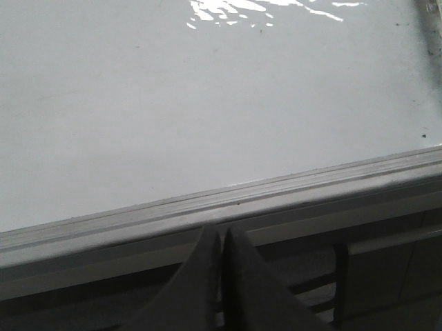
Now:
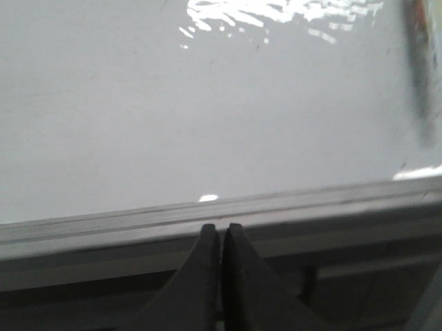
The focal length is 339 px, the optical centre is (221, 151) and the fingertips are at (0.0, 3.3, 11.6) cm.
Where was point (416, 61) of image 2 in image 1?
[428, 33]
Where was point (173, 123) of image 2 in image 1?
[181, 114]
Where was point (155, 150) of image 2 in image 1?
[167, 142]
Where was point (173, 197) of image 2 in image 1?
[189, 187]
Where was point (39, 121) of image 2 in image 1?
[49, 123]
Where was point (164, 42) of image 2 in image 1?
[166, 35]
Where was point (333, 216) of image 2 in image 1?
[356, 191]
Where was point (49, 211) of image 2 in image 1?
[71, 210]
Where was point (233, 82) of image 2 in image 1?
[239, 69]
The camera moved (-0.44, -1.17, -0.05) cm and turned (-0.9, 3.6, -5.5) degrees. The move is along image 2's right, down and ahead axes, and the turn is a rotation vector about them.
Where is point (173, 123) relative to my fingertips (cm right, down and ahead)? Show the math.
Same point in image 1: (181, 114)
Lens distortion: small
Corrected for the turn = (181, 114) rotated by (0.9, -3.6, 5.5) degrees = (163, 104)
Disparity in y = 104 - 123 = -19 px
Pixels from centre = 104 - 151 = -47 px
Depth = (focal length * move down - pixels from centre * move ahead) / disparity = (339 * (-1.17) - (-47) * (-0.05)) / (-19) = (-396.63 - 2.35) / (-19) = -398.98 / (-19) = 21.0 cm
Right of the camera = (x - centre x) * depth / focal length = (173 - 221) * 21.0 / 339 = -3.0 cm
Down from the camera = (y - centre y) * depth / focal length = (123 - 151) * 21.0 / 339 = -1.7 cm
Offset = (right, down, depth) - fingertips = (-3.0, -1.7, 21.0) - (0.0, 3.3, 11.6) = (-3.0, -5.0, 9.4) cm
Is that point where the fingertips would close? no
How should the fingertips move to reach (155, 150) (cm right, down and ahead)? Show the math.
Same point in image 1: (167, 142)
Lens distortion: small
Corrected for the turn = (167, 142) rotated by (0.9, -3.6, 5.5) degrees = (146, 130)
Disparity in y = 130 - 150 = -20 px
Pixels from centre = 130 - 151 = -21 px
Depth = (focal length * move down - pixels from centre * move ahead) / disparity = (339 * (-1.17) - (-21) * (-0.05)) / (-20) = (-396.63 - 1.05) / (-20) = -397.68 / (-20) = 19.9 cm
Right of the camera = (x - centre x) * depth / focal length = (155 - 221) * 19.9 / 339 = -3.9 cm
Down from the camera = (y - centre y) * depth / focal length = (150 - 151) * 19.9 / 339 = -0.1 cm
Offset = (right, down, depth) - fingertips = (-3.9, -0.1, 19.9) - (0.0, 3.3, 11.6) = (-3.9, -3.4, 8.3) cm
Is that point where the fingertips would close? no
